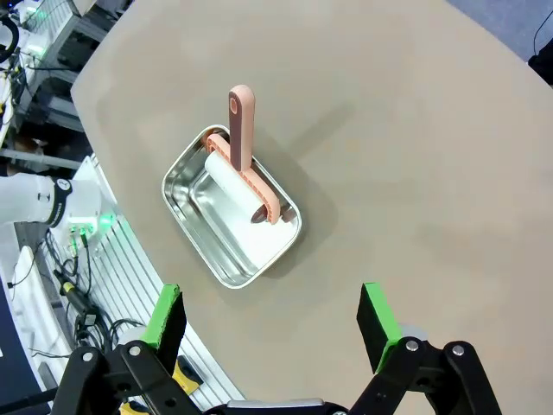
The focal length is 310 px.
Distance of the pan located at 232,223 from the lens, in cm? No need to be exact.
42 cm.
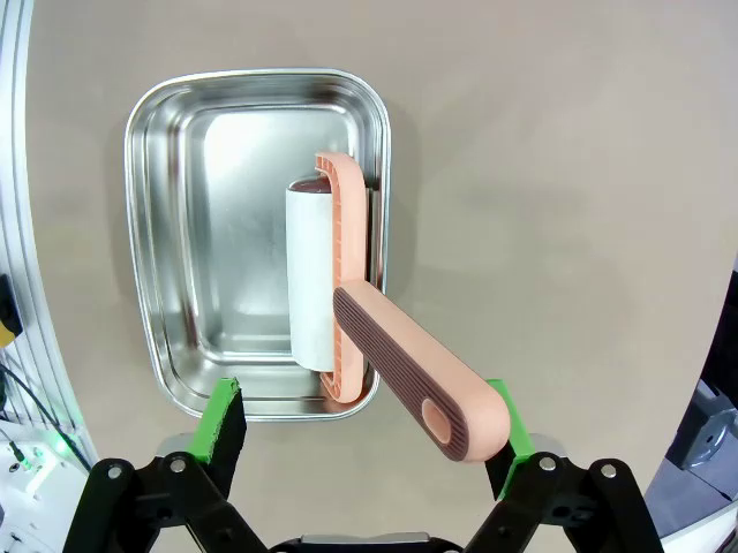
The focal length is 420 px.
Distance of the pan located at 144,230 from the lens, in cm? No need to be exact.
19 cm.
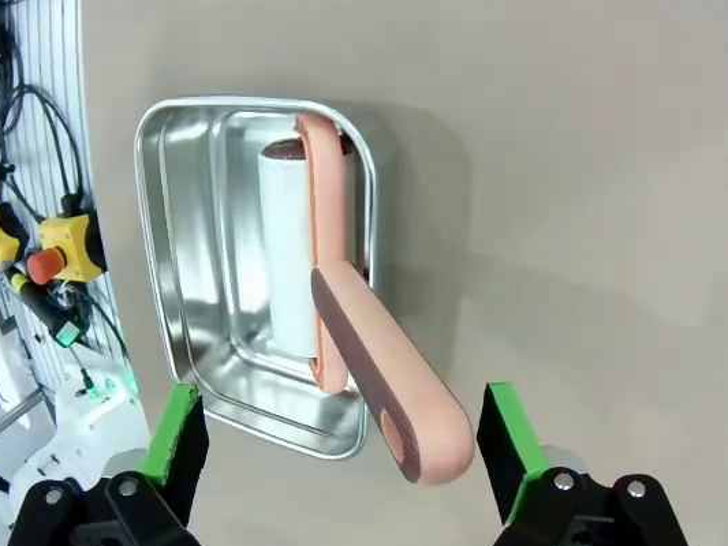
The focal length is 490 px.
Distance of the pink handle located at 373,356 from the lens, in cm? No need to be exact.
14 cm.
